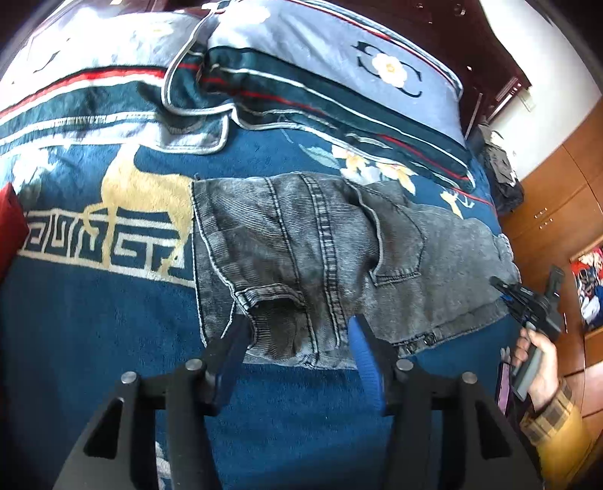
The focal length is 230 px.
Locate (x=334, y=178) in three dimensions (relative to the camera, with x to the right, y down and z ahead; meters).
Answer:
(0.035, -0.077, 0.212)

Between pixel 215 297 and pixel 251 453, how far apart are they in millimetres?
138

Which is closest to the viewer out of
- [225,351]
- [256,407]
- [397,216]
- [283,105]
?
[225,351]

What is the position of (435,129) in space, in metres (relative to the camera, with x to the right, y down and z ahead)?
(0.298, -0.279, 0.380)

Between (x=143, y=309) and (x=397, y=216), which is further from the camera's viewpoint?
(x=397, y=216)

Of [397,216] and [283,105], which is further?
[283,105]

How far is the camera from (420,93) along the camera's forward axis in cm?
35.5

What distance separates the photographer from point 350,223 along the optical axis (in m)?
0.191

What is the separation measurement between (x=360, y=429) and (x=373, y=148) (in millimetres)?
414

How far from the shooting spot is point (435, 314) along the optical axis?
251mm

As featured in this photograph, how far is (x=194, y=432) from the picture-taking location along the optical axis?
0.044 metres

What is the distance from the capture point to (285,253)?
0.175 m

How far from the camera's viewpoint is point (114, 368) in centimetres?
12.6

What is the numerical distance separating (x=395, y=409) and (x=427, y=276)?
25.5 centimetres

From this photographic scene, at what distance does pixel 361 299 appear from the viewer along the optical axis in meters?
0.187

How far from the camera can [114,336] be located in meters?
0.137

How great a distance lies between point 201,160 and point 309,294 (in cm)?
20.3
